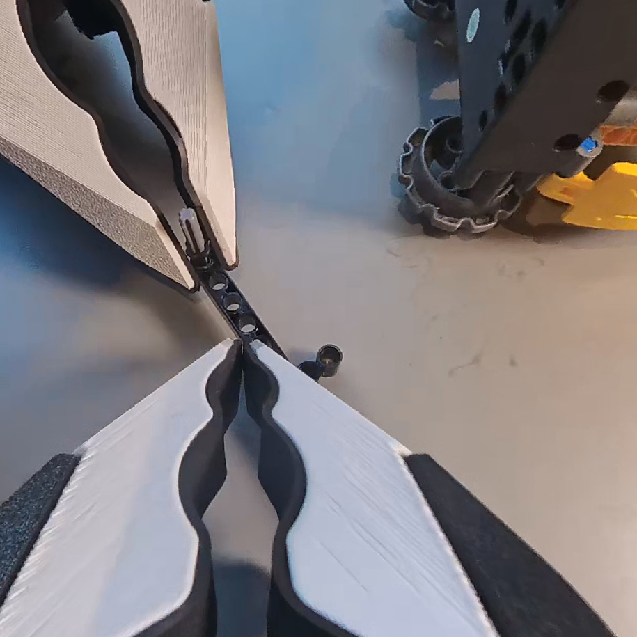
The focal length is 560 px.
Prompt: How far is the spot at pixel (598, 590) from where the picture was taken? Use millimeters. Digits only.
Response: 151

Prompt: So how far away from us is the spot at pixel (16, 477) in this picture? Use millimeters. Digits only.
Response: 148

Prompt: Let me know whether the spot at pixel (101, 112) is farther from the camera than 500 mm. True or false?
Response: False.

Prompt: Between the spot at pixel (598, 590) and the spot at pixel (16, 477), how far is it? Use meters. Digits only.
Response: 0.164

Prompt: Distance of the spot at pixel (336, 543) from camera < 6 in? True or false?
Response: True.

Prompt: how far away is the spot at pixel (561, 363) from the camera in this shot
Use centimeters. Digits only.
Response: 17.9

